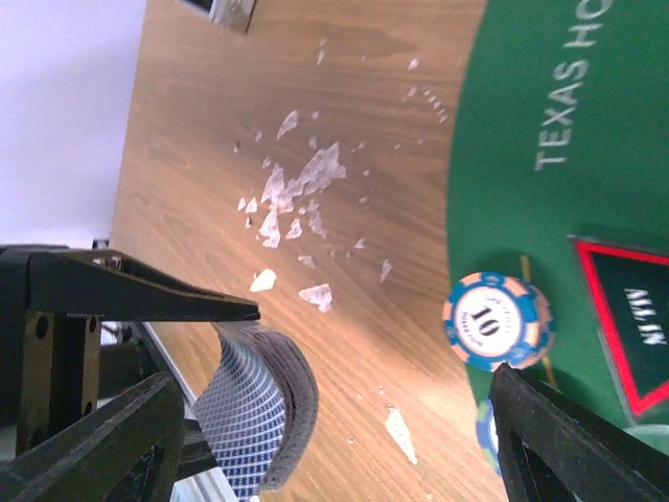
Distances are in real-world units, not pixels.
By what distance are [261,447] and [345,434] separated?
0.119 m

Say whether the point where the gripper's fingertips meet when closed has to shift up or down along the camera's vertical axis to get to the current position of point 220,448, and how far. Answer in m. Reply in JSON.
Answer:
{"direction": "down", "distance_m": 0.042}

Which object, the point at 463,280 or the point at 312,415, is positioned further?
the point at 463,280

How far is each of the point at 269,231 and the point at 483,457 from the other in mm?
208

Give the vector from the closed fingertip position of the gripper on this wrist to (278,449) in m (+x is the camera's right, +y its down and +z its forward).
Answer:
(-0.020, 0.032, 0.039)

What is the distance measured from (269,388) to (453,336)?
0.266 feet

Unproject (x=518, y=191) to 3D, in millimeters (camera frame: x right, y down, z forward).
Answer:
(78, -26, 173)

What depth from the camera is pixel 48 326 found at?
0.477 feet

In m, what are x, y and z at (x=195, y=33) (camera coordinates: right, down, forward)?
(-0.150, -0.235, 0.435)

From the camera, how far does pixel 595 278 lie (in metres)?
0.142

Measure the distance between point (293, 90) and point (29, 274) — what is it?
0.222 meters

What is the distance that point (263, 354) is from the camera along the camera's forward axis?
0.135 m

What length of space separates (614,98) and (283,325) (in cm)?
23.1

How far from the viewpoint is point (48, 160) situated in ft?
1.937

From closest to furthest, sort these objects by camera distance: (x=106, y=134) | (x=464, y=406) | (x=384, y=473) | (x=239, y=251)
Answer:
1. (x=464, y=406)
2. (x=384, y=473)
3. (x=239, y=251)
4. (x=106, y=134)

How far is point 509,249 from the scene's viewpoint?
6.90 inches

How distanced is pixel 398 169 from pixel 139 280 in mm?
142

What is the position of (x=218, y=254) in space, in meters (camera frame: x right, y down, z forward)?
(-0.107, 0.002, 0.373)

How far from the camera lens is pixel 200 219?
1.333 feet

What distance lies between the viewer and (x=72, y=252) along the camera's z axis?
14.8 cm

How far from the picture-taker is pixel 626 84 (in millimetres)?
147

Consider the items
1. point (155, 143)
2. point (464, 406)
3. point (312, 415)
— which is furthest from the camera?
point (155, 143)

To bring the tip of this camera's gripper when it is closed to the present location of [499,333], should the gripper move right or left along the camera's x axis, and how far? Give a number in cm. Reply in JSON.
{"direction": "right", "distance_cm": 6.4}

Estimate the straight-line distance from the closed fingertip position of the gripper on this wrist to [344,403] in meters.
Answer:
0.163

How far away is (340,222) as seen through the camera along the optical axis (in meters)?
0.257

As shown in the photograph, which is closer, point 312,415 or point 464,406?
point 312,415
